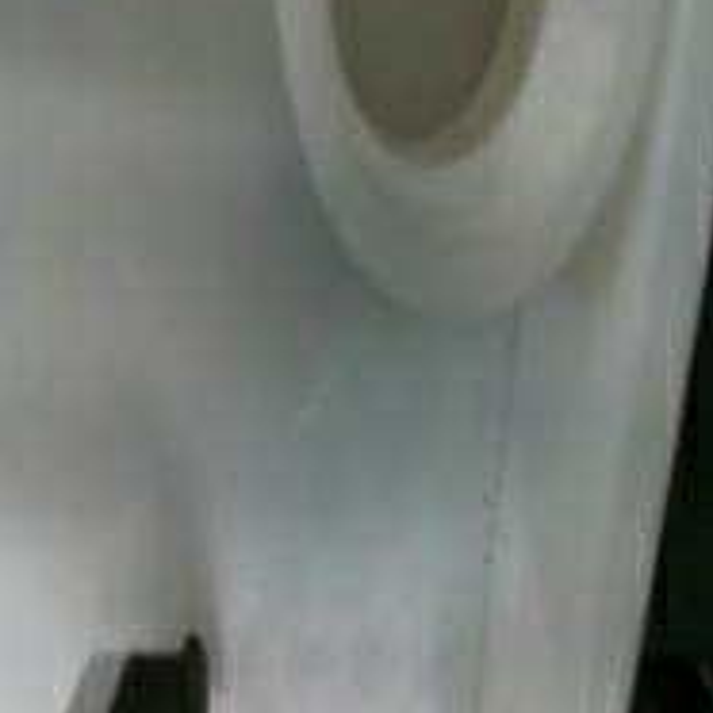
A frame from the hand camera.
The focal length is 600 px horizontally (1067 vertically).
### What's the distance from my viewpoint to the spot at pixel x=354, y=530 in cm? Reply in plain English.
The spot at pixel x=354, y=530 is at a depth of 9.1cm.

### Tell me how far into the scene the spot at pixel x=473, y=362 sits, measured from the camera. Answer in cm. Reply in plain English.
From the viewpoint of this photo, the spot at pixel x=473, y=362 is 8.8cm away.

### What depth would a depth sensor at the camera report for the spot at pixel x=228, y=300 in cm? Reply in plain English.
Looking through the camera, the spot at pixel x=228, y=300 is about 8.2cm away.

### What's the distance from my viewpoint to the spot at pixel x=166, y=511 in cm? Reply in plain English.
Seen from the camera, the spot at pixel x=166, y=511 lies at a depth of 8.7cm.

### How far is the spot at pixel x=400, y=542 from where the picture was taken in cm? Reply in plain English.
By my estimate, the spot at pixel x=400, y=542 is 9.2cm from the camera.

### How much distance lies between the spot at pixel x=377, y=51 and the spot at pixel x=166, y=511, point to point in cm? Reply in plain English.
The segment joining the spot at pixel x=377, y=51 and the spot at pixel x=166, y=511 has a length of 4.6cm.

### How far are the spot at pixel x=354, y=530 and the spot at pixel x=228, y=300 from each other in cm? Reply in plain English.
The vector from the spot at pixel x=354, y=530 to the spot at pixel x=228, y=300 has a length of 2.7cm.

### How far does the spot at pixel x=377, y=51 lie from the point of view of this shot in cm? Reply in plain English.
The spot at pixel x=377, y=51 has a depth from the camera of 7.9cm.

